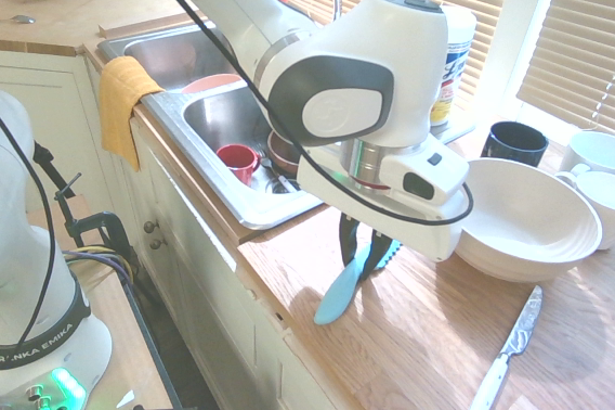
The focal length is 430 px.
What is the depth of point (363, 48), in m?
0.355
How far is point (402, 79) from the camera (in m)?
0.372
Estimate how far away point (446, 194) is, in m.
0.396
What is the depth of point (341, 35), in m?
0.356
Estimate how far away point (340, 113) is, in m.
0.357
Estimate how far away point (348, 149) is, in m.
0.440
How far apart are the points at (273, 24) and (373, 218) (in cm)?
23.8
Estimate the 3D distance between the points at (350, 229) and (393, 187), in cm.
12.0
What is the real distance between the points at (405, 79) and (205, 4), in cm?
19.6
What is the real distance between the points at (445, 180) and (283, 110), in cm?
17.3
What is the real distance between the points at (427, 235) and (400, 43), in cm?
20.2
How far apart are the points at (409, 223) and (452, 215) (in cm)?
5.0
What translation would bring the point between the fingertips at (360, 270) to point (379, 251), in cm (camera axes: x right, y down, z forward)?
1.2, -3.8, -5.3
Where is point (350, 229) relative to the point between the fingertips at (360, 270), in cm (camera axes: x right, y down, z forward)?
-1.9, -6.0, -3.3
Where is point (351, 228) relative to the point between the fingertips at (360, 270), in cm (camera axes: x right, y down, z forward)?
-1.8, -6.1, -3.5
